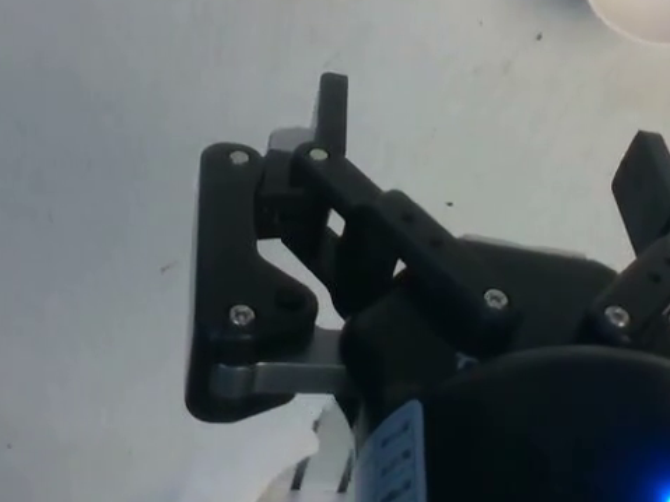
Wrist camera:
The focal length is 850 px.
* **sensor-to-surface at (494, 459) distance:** 10.6 centimetres
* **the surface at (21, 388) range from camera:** 62.6 centimetres
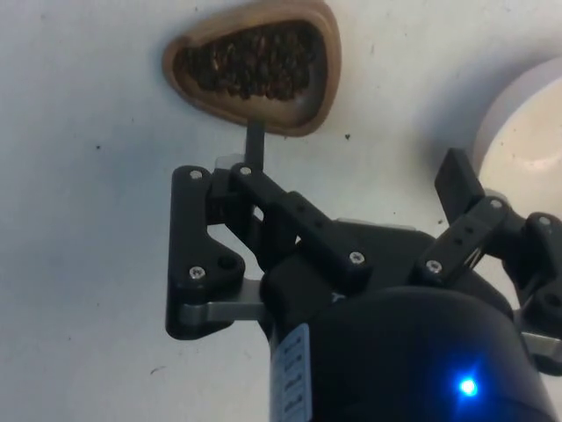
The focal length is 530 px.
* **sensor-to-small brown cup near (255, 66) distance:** 30.1 centimetres
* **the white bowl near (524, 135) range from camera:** 34.2 centimetres
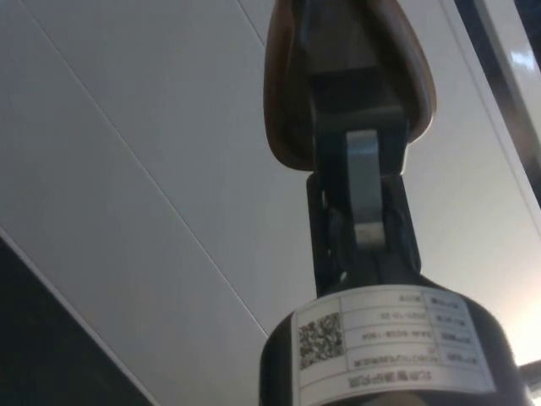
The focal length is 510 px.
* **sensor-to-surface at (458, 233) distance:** 134.0 centimetres
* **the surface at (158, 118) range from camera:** 121.2 centimetres
